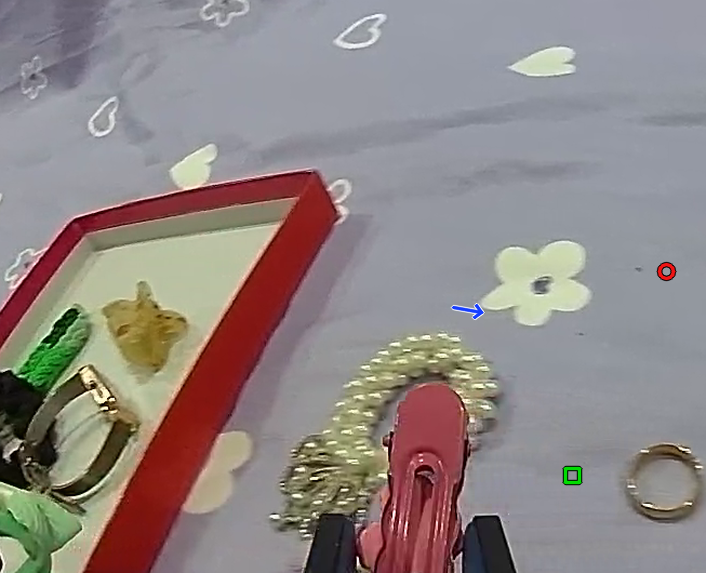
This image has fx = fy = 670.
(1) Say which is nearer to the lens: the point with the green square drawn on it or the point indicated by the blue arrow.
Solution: The point with the green square drawn on it.
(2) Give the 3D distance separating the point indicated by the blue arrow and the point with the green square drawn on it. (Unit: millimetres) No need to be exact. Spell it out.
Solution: Seventy-nine millimetres.
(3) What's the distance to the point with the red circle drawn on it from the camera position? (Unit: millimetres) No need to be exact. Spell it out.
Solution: Two hundred twenty-four millimetres.
